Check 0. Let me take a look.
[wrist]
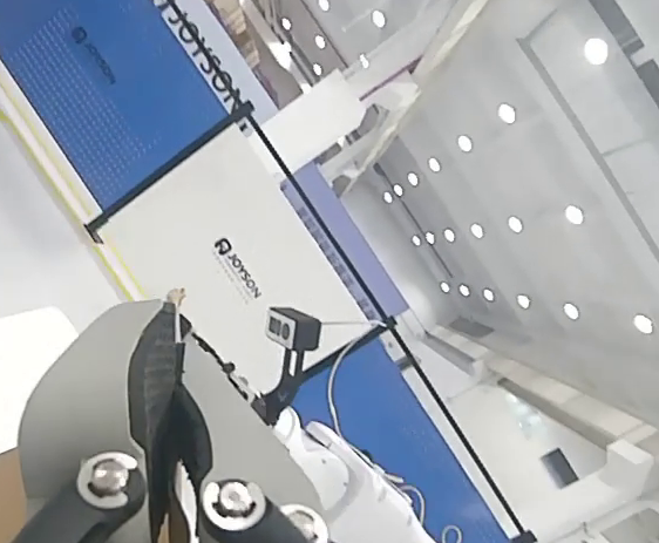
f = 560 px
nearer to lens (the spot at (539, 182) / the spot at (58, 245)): the spot at (58, 245)
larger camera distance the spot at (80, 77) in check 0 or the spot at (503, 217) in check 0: the spot at (503, 217) in check 0
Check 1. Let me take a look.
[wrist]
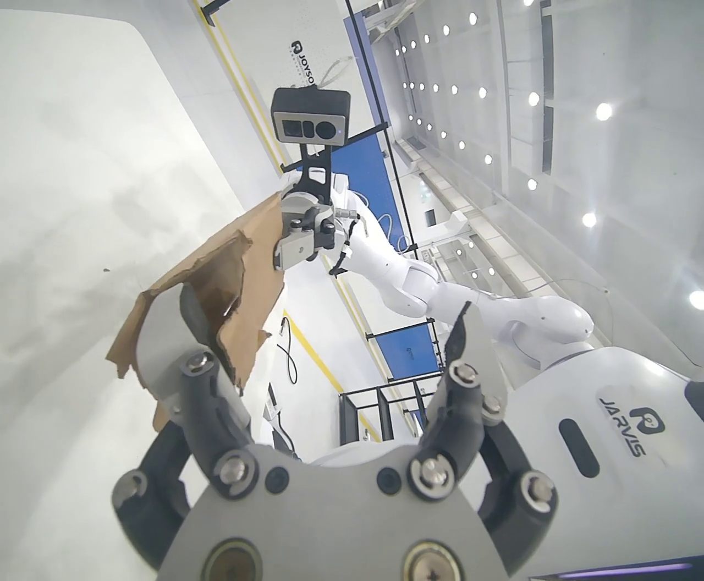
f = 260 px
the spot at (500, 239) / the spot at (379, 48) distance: 4.98 meters
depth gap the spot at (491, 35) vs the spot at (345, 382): 1.12 meters
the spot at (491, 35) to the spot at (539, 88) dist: 1.31 meters
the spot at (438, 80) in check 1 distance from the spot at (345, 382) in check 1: 6.81 meters
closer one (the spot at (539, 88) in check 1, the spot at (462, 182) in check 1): the spot at (539, 88) in check 1
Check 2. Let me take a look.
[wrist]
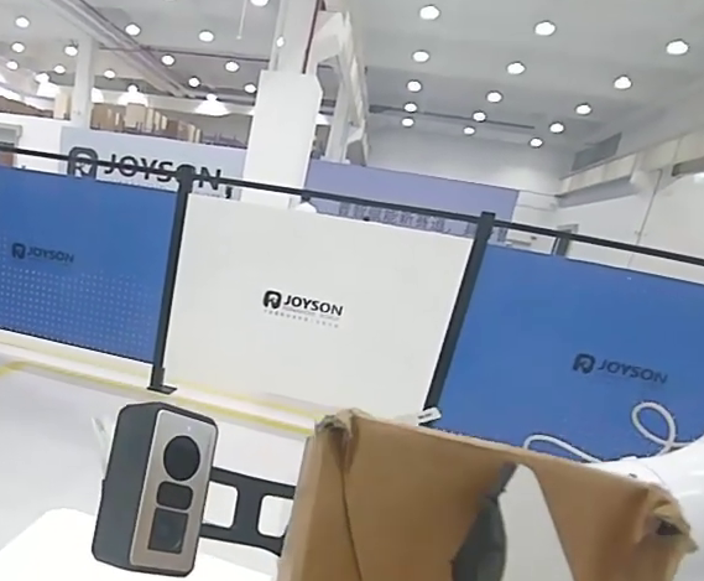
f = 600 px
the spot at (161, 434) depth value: 0.21 meters
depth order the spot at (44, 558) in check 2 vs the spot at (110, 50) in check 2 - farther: the spot at (110, 50) in check 2
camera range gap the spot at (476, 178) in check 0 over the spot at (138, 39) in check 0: 4.19 meters
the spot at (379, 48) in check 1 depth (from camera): 5.54 meters
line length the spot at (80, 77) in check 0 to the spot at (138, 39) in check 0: 0.40 meters
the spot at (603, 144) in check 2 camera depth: 7.59 meters
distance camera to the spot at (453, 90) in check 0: 6.82 meters
